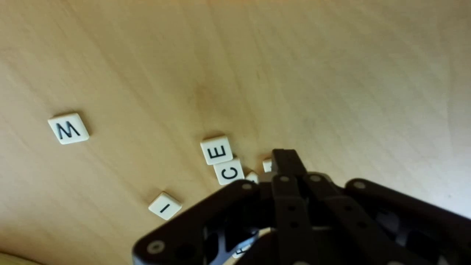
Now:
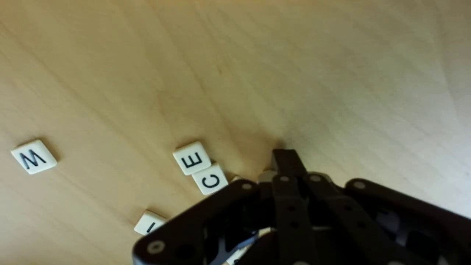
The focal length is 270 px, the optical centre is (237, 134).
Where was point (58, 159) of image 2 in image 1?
[90, 134]
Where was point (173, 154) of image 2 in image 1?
[201, 144]
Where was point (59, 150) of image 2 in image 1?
[93, 126]
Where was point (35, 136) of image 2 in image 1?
[74, 109]
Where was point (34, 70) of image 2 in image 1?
[88, 49]
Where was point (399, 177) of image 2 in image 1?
hidden
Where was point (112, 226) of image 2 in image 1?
[128, 203]
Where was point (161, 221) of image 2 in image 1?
[175, 204]
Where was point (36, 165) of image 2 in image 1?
[70, 136]
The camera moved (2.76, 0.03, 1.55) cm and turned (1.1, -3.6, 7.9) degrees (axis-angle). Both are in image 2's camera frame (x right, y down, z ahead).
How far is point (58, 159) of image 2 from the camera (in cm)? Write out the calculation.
Same point in image 1: (90, 134)
Lens distortion: small
Without the rotation = (90, 134) rotated by (-1.1, 3.6, -7.9) degrees = (113, 158)
Parallax in x = 113 - 58 = 55 px
Pixels from centre = 113 - 237 = -124 px
Depth = (focal length * move right - pixels from centre * move ahead) / parallax = (270 * 2.76 - (-124) * 1.55) / 55 = (745.2 - (-192.2)) / 55 = 937.4 / 55 = 17.0 cm
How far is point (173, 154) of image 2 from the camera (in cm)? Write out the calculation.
Same point in image 1: (201, 144)
Lens distortion: small
Without the rotation = (201, 144) rotated by (-1.1, 3.6, -7.9) degrees = (220, 153)
Parallax in x = 220 - 173 = 47 px
Pixels from centre = 220 - 237 = -17 px
Depth = (focal length * move right - pixels from centre * move ahead) / parallax = (270 * 2.76 - (-17) * 1.55) / 47 = (745.2 - (-26.35)) / 47 = 771.55 / 47 = 16.4 cm
